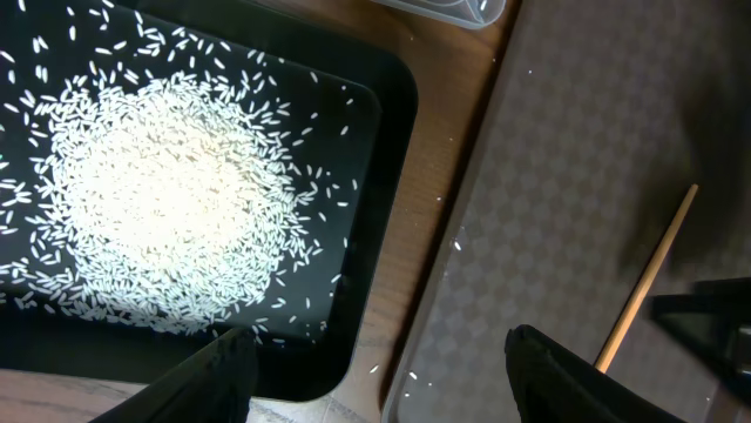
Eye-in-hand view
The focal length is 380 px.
To point directly at the black tray at (74,347), which way does the arm need to shift in the wrist camera view, upward or downward?
down
How far forward of the tool tip is the black tray at (74,347), along the tool axis in centimeters? No need to be exact.
~7 cm
Align with the black tray at (74,347): left or right?
left
